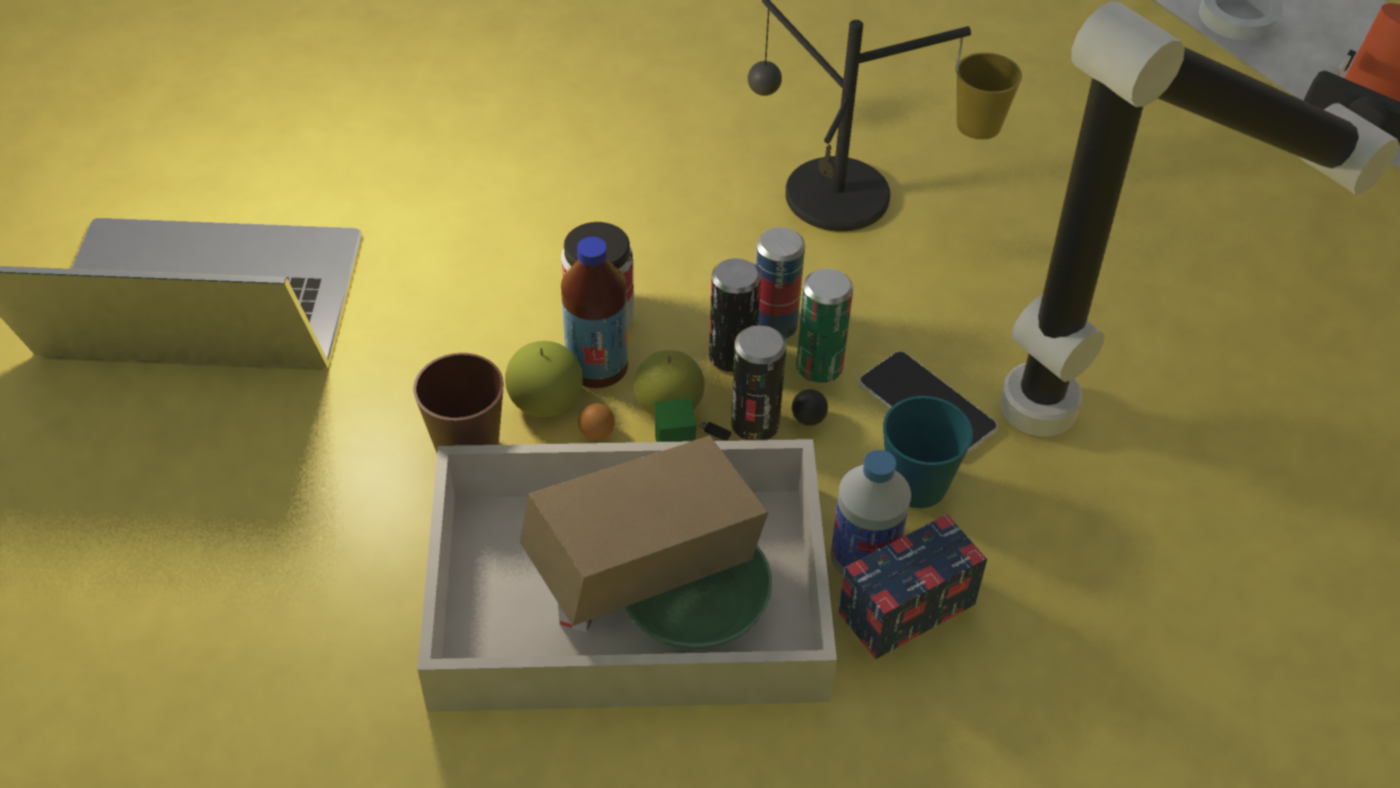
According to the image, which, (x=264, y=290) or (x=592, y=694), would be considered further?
(x=264, y=290)

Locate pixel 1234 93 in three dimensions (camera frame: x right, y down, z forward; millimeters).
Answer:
(484, -272, 1438)

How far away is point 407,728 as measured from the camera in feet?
4.85

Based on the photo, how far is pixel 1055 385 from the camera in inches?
66.24

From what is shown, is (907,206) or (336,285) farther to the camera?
(907,206)

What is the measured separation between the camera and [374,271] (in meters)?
1.87

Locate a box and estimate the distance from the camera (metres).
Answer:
(641, 528), 1.454 metres

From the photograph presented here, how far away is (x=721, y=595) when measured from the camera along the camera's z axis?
1573 millimetres

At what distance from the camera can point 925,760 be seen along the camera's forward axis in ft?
4.81

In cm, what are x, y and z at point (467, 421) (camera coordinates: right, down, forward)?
(-23.3, 2.8, 159.0)

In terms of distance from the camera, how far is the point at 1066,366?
1633 millimetres

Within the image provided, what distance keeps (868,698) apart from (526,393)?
481 mm

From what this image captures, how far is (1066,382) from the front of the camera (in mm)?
1688

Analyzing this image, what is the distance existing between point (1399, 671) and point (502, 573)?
2.890 ft

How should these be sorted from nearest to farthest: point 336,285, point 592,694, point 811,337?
1. point 592,694
2. point 811,337
3. point 336,285

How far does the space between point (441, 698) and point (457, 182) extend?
745 mm

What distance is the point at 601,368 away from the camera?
1.73 m

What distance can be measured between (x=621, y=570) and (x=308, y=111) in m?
0.93
